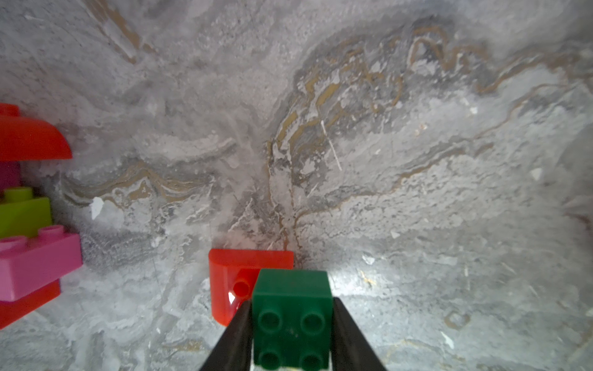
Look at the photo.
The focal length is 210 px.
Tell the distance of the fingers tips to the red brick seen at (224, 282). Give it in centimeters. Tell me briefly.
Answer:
I'd put it at 3.6 cm.
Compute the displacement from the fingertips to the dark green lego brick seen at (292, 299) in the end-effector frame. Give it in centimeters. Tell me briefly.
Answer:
Roughly 0.1 cm right, 1.6 cm up and 0.8 cm back.
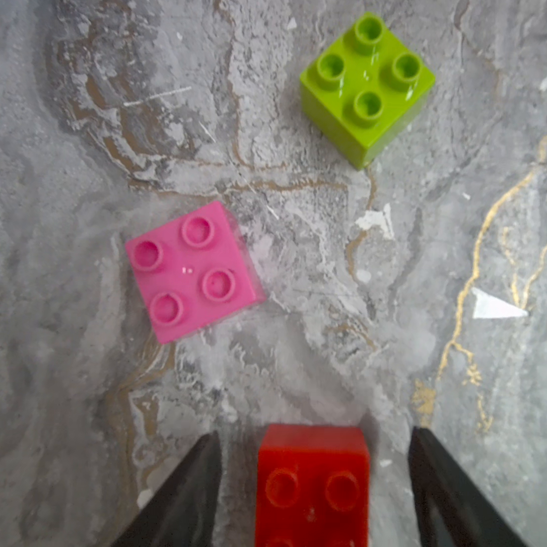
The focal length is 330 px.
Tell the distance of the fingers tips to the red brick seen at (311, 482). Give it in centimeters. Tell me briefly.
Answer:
I'd put it at 0.8 cm.
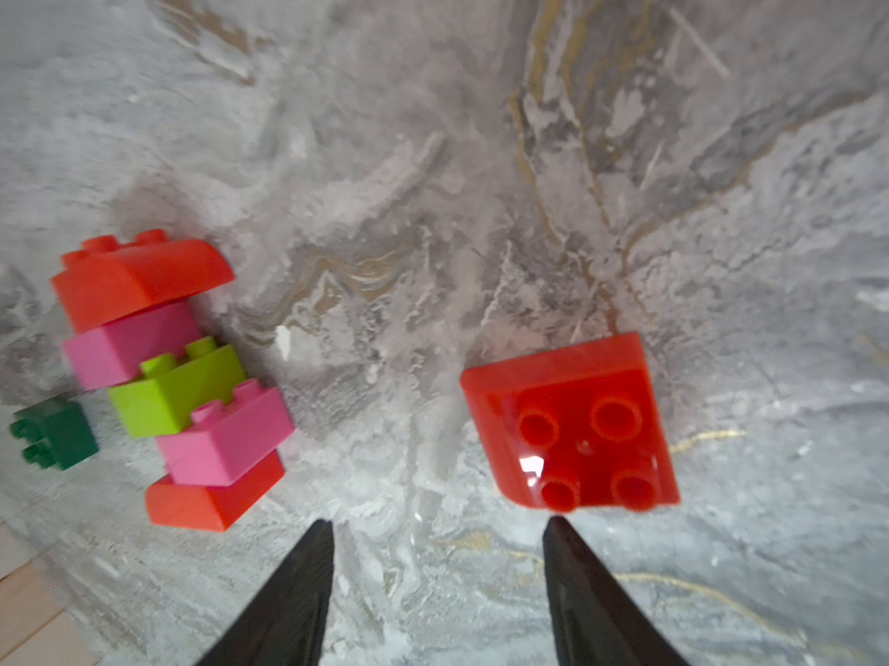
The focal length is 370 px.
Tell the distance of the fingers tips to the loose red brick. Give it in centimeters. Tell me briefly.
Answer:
I'd put it at 4.3 cm.
